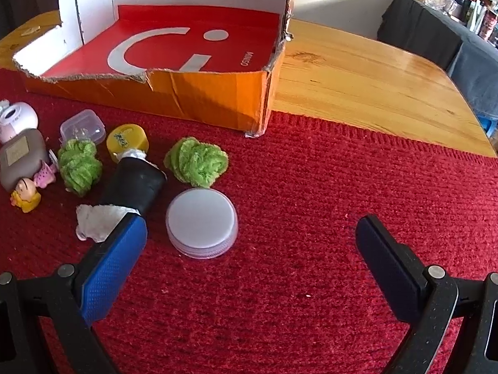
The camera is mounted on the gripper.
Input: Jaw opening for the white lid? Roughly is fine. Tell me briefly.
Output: Roughly 0.04 metres.
